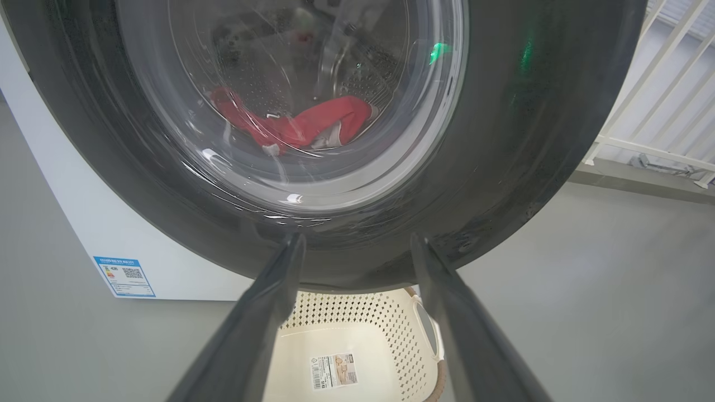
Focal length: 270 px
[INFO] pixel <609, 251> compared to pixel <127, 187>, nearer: pixel <127, 187>
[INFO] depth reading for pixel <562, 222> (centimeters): 96.9
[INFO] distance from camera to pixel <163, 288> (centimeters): 48.8
